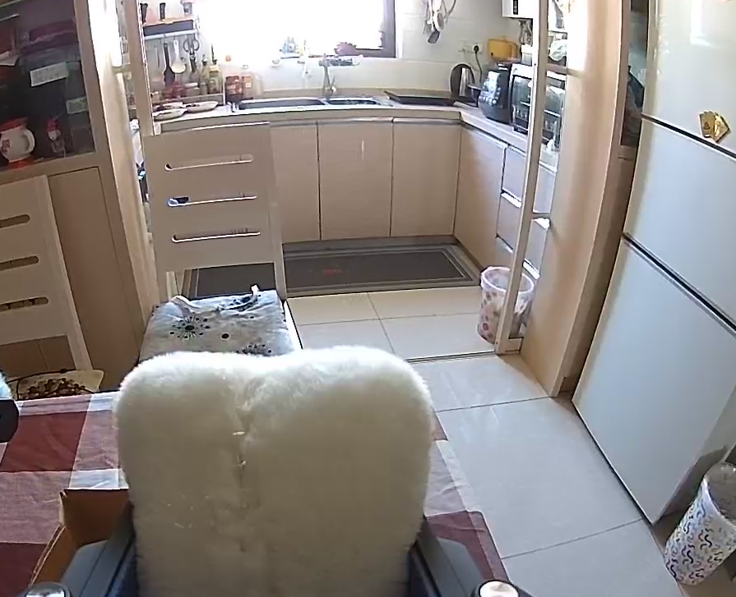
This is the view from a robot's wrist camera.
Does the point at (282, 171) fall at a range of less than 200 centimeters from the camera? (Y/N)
N

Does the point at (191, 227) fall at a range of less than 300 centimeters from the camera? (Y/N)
Y

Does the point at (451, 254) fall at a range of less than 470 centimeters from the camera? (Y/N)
Y

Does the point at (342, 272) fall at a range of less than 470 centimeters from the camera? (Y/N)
Y

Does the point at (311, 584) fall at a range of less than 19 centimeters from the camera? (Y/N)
Y

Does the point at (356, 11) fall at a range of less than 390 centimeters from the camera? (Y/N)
Y

